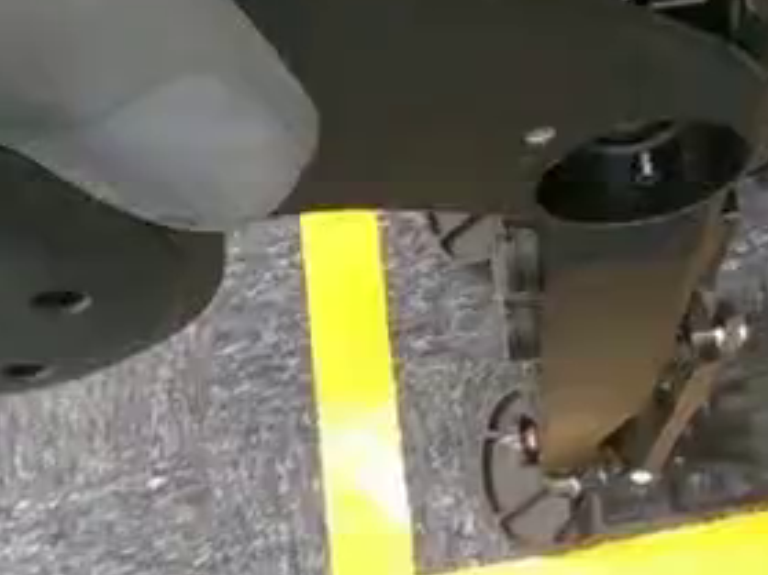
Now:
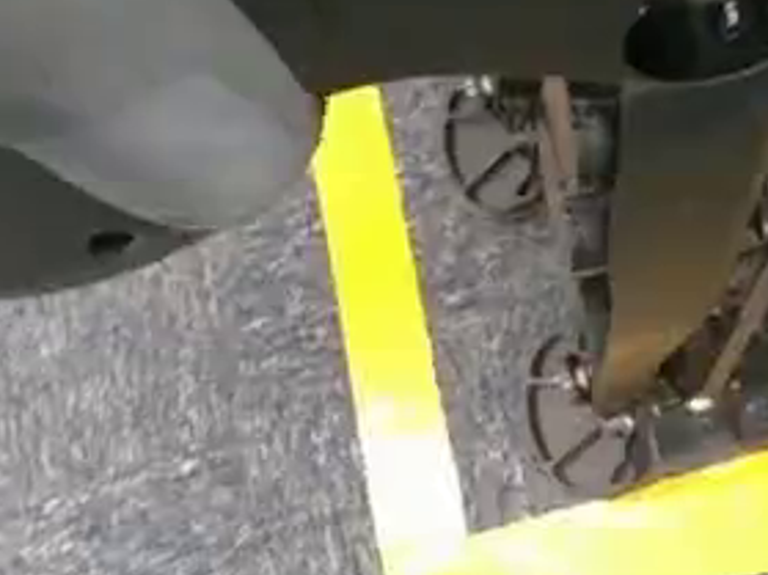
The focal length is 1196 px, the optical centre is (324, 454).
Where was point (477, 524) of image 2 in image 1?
[425, 567]
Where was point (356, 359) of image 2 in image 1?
[323, 394]
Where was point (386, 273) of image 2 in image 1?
[360, 313]
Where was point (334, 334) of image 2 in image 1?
[304, 367]
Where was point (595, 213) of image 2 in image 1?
[531, 310]
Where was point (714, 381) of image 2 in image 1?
[655, 456]
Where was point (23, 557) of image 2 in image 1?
out of view
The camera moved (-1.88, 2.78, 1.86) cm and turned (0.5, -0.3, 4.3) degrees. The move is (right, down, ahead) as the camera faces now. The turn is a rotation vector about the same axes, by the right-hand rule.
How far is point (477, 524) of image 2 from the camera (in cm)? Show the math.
Same point in image 1: (425, 567)
Lens distortion: small
Without the rotation = (425, 567) rotated by (-0.5, 0.3, -4.3) degrees = (440, 569)
Disparity in y = 569 - 524 = 45 px
Pixels from centre = 569 - 454 = 115 px
Depth = (focal length * move down - pixels from centre * move ahead) / disparity = (1196 * 2.78 - 115 * 1.86) / 45 = (3324.88 - 213.9) / 45 = 3110.98 / 45 = 69.1 cm
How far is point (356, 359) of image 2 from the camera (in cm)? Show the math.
Same point in image 1: (323, 394)
Lens distortion: small
Without the rotation = (323, 394) rotated by (-0.5, 0.3, -4.3) degrees = (325, 404)
Disparity in y = 404 - 359 = 45 px
Pixels from centre = 404 - 454 = -50 px
Depth = (focal length * move down - pixels from centre * move ahead) / disparity = (1196 * 2.78 - (-50) * 1.86) / 45 = (3324.88 - (-93)) / 45 = 3417.88 / 45 = 76.0 cm
